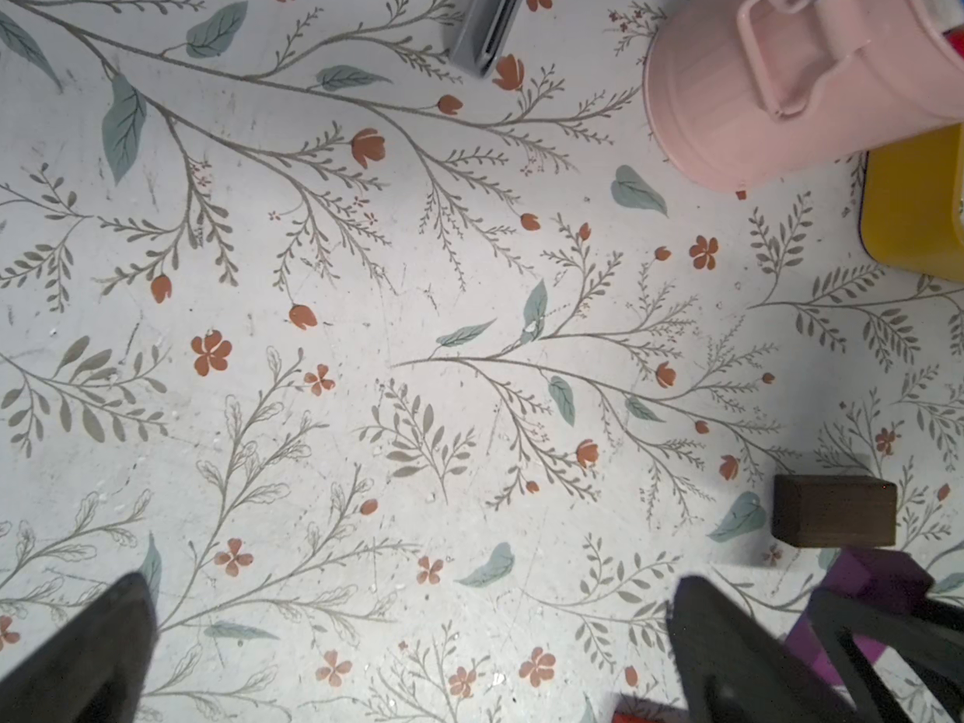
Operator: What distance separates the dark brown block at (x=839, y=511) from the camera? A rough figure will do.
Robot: 25 cm.
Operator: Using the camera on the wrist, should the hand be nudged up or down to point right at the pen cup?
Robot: Up.
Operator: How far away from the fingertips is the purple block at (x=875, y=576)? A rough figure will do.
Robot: 21 cm.
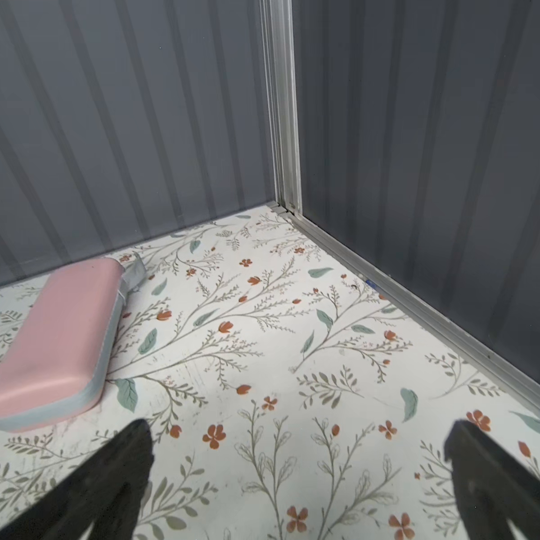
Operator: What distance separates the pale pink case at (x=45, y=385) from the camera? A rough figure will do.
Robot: 23 cm.
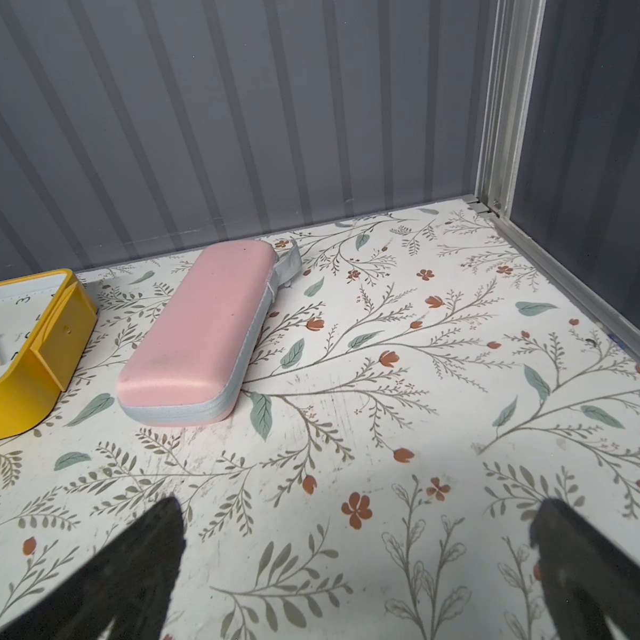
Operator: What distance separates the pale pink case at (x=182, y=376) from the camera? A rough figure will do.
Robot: 22 cm.
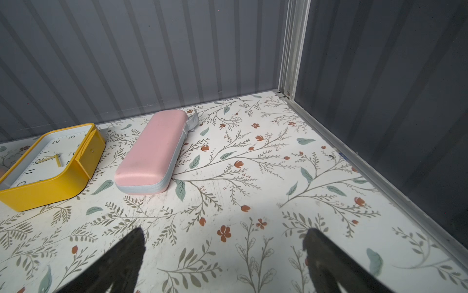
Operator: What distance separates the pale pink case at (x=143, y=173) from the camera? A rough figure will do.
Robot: 22 cm.
